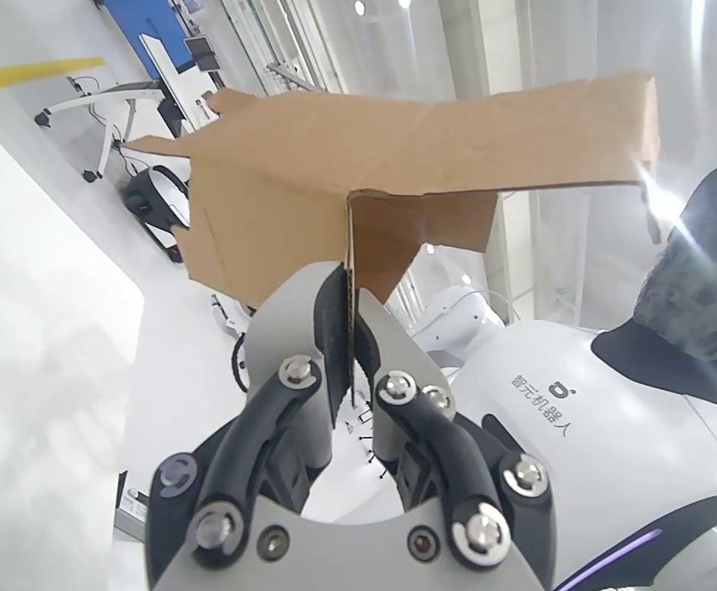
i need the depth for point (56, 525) 29.0 cm, roughly.
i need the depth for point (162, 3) 428.5 cm, roughly.
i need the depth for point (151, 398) 171.4 cm, roughly.
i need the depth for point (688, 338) 38.2 cm, roughly.
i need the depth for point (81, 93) 255.4 cm, roughly.
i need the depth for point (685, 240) 39.1 cm, roughly.
